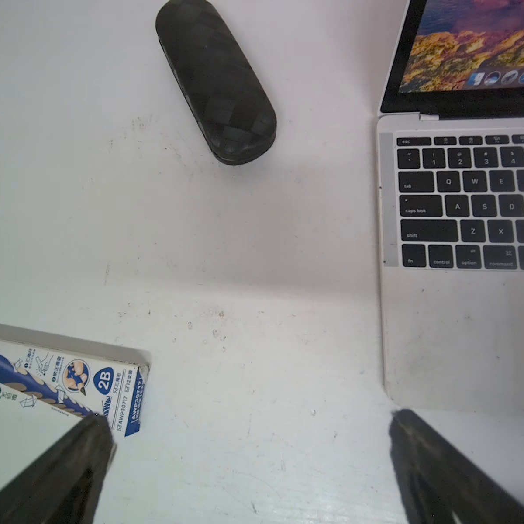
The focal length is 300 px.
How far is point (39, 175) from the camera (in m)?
0.289
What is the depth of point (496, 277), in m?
0.215
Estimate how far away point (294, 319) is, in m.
0.233
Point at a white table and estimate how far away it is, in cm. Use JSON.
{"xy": [200, 271], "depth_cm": 25.0}
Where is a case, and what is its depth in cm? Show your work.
Location: (215, 82)
Edge pixels: (183, 94), (248, 62)
Size in the image = √((248 - 183)² + (94 - 62)²) = 72 px
Actual size ≈ 6.0 cm
Distance from the camera = focal length · actual size / size in the image = 300 · 6.0 / 72 = 25.0 cm
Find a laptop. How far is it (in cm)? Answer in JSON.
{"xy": [517, 344], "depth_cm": 20.6}
